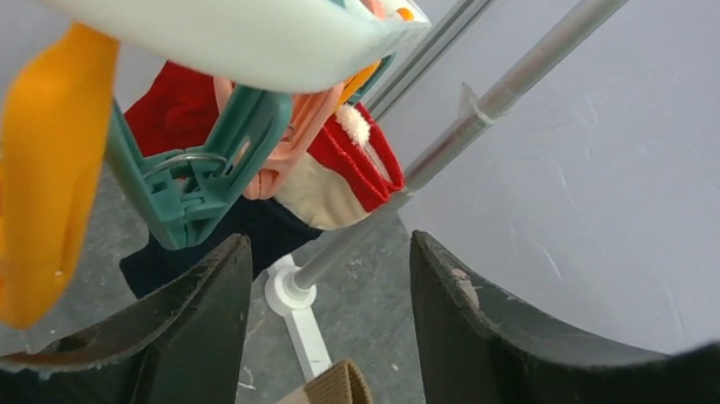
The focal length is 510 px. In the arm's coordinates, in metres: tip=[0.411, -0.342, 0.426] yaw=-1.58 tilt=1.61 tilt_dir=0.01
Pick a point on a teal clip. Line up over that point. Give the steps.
Teal clip: pixel (196, 175)
Going straight down, the gripper lands: below the image
Gap right in the image ≈ -0.048 m
Gap up in the image ≈ -0.015 m (measured in the arm's xy plane; from this camera angle, the point appears above the landing spot)
Image right, in the arm's axes = (cos(yaw), sin(yaw)) = (cos(-1.58), sin(-1.58)) = (-0.009, -1.000)
Image up, in the arm's axes = (-sin(yaw), cos(yaw)) = (1.000, -0.009)
Move = gap right × image right + gap up × image up = -0.048 × (-0.009, -1.000) + (-0.015) × (1.000, -0.009) = (-0.015, 0.048) m
Goal = tip + move = (0.411, -0.342) + (-0.015, 0.048) = (0.396, -0.294) m
Distance to move = √((-0.015)² + 0.048²) = 0.050 m
Lined up before the move (within 0.02 m)? 0.050 ≥ 0.02, so no
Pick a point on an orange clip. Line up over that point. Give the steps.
Orange clip: pixel (7, 169)
Going straight down, the gripper lands: below the image
Gap right in the image ≈ -0.073 m
Gap up in the image ≈ -0.050 m (measured in the arm's xy plane; from this camera angle, the point appears above the landing spot)
Image right, in the arm's axes = (cos(yaw), sin(yaw)) = (cos(-1.58), sin(-1.58)) = (-0.009, -1.000)
Image up, in the arm's axes = (-sin(yaw), cos(yaw)) = (1.000, -0.009)
Move = gap right × image right + gap up × image up = -0.073 × (-0.009, -1.000) + (-0.050) × (1.000, -0.009) = (-0.049, 0.073) m
Goal = tip + move = (0.411, -0.342) + (-0.049, 0.073) = (0.362, -0.269) m
Distance to move = √((-0.049)² + 0.073²) = 0.088 m
Lined up before the move (within 0.02 m)? 0.088 ≥ 0.02, so no
